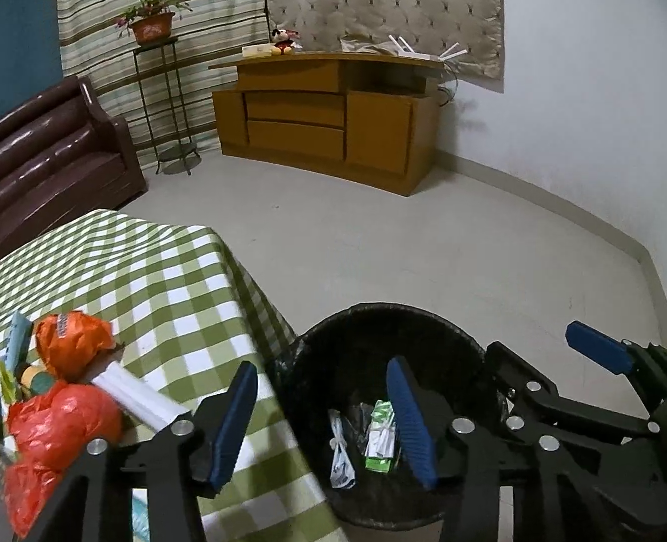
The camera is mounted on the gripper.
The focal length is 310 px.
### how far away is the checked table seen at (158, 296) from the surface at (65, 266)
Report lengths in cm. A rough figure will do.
around 18 centimetres

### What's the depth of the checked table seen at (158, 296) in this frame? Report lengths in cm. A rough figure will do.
around 18 centimetres

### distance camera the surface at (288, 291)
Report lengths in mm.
around 984 millimetres

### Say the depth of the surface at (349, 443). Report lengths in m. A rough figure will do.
around 0.29 metres

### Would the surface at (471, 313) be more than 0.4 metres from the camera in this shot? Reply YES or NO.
YES

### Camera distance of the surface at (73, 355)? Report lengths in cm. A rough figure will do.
around 12 centimetres

